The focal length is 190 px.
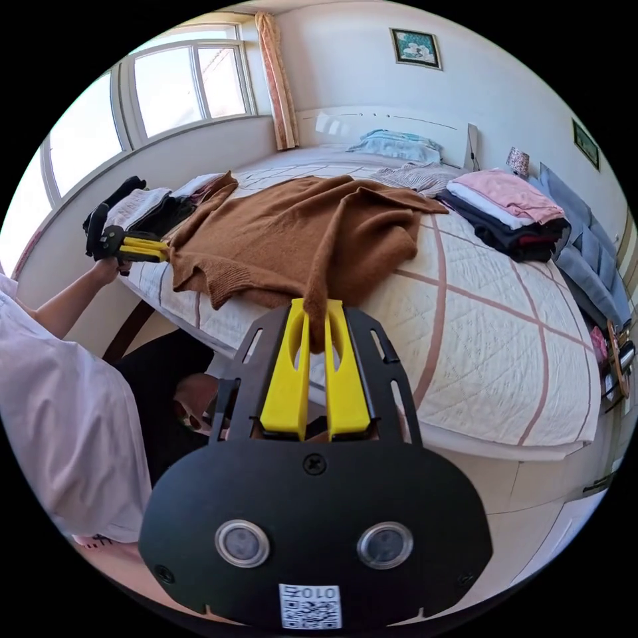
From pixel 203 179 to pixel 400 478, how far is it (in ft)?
3.40

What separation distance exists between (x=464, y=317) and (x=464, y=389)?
0.09 metres

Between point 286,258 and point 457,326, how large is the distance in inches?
10.43

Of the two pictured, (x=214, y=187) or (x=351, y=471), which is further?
(x=214, y=187)

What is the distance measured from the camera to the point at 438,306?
0.22 m

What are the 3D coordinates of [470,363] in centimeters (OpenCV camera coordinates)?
(17.9, 4.5, 17.6)

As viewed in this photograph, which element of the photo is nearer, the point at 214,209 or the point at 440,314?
the point at 440,314

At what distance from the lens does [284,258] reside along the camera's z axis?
0.930 feet

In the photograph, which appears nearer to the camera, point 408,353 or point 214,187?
point 408,353

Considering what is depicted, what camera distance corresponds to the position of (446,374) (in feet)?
0.60

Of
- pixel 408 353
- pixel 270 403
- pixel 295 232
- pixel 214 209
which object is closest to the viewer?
pixel 270 403

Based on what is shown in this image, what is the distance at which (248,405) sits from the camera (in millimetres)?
65

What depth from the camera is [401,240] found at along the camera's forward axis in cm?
26.7

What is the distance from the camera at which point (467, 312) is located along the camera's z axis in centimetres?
20.6

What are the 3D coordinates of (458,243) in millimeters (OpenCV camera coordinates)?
(289, -171, 304)

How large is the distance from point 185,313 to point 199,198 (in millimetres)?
594

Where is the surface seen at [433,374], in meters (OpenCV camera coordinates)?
(0.131, 0.056, 0.187)

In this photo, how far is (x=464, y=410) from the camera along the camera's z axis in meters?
0.17

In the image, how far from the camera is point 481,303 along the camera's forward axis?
210 mm

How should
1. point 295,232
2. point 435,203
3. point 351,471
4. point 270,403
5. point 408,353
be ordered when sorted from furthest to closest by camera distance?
point 435,203 > point 295,232 > point 408,353 > point 270,403 > point 351,471

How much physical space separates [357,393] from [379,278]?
21.4cm

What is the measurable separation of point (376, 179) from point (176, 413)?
3.351 ft
